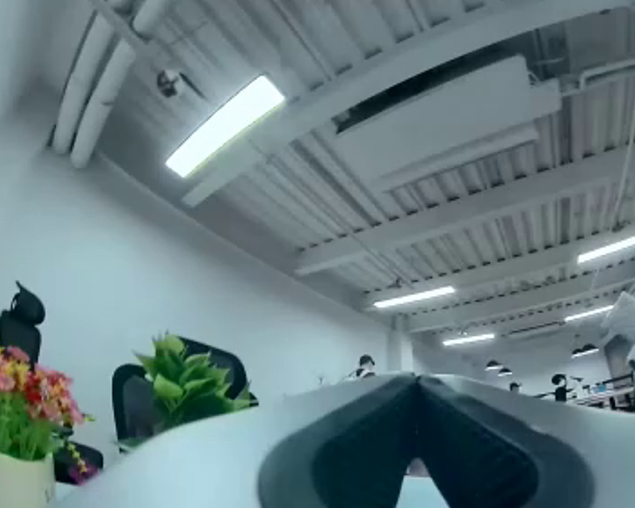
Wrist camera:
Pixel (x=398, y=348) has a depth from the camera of 470 centimetres.
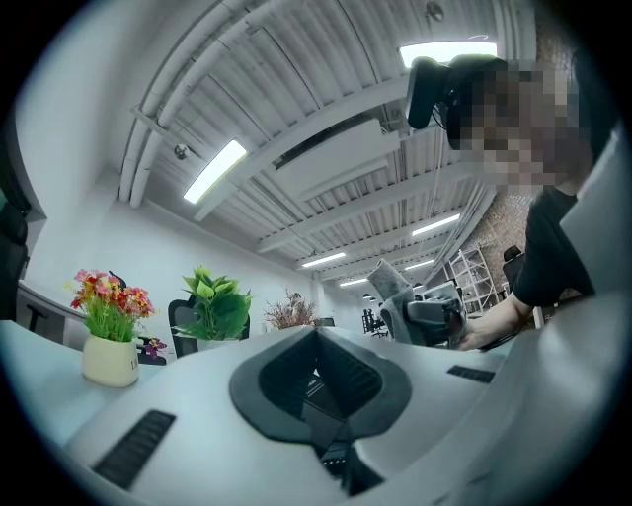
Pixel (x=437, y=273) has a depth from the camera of 454 centimetres.
